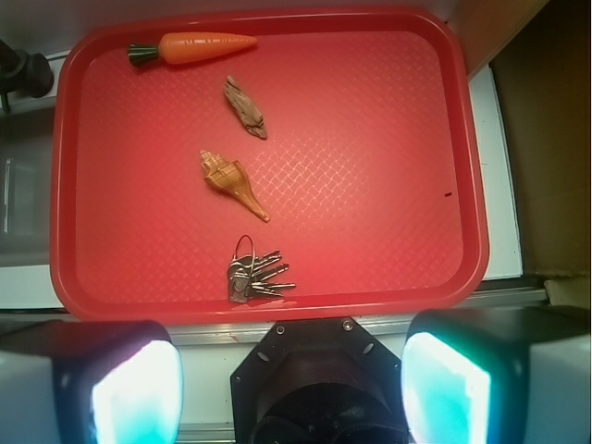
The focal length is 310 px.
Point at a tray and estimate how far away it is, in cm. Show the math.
Position in the image: (370, 166)
Opposite edges: (52, 179), (476, 154)
Size in the image = √((476 − 52)² + (179 − 154)²) = 425 px
Real size ≈ 41.5 cm
Distance from the camera = focal length × real size / size in the image = 310 × 41.5 / 425 = 30.3 cm
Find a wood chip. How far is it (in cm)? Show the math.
Position in the image: (245, 107)
Opposite edges: (225, 82), (266, 138)
Size in the image = √((266 − 225)² + (138 − 82)²) = 69 px
Real size ≈ 6.6 cm
Distance from the camera = focal length × real size / size in the image = 310 × 6.6 / 69 = 29.7 cm
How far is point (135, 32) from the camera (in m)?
0.30
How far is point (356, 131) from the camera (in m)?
0.30
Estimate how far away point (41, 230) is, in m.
0.30
